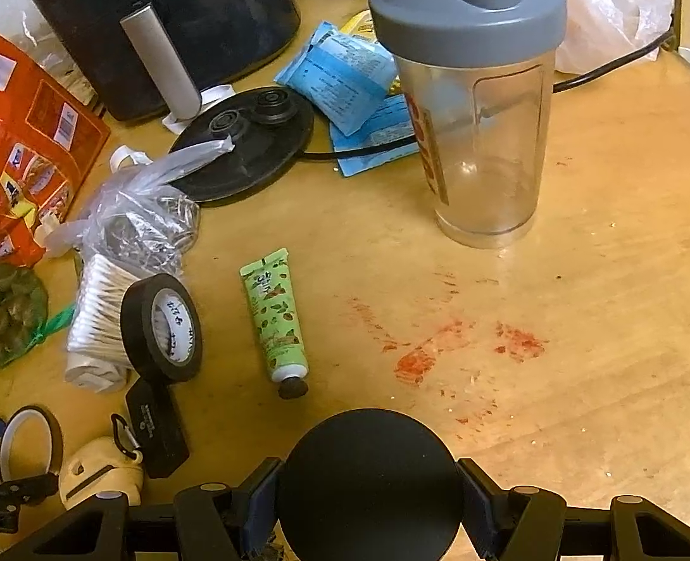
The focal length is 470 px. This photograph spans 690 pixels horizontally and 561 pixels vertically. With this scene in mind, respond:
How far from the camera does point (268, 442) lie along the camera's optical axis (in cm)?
27.6

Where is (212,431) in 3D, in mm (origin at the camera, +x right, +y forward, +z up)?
(-88, 290, -96)

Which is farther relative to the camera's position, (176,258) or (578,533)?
(176,258)

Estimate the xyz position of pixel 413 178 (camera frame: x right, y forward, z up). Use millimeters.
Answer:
(51, 355, 79)

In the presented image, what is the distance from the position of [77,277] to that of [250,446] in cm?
26.4

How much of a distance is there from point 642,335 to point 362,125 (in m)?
0.26

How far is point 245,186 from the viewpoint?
1.232ft

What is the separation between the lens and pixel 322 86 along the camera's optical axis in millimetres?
391

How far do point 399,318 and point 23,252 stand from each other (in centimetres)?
40.8

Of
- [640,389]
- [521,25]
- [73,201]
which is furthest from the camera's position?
[73,201]

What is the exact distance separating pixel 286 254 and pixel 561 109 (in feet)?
0.85

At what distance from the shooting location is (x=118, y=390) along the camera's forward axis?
1.076 ft

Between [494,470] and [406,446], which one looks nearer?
[406,446]

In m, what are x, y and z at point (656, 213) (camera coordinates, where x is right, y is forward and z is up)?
(0.220, 0.287, 0.057)

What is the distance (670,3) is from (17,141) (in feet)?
1.98

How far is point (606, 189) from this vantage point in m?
0.31

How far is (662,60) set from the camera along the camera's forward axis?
374 millimetres

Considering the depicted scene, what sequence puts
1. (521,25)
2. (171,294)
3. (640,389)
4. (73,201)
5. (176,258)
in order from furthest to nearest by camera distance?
(73,201)
(176,258)
(171,294)
(640,389)
(521,25)

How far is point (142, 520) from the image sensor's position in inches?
3.19

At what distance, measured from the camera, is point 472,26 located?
16.2 cm

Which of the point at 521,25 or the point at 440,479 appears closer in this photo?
the point at 440,479

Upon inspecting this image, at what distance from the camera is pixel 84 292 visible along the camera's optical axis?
0.958ft

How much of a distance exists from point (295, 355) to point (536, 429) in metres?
0.15
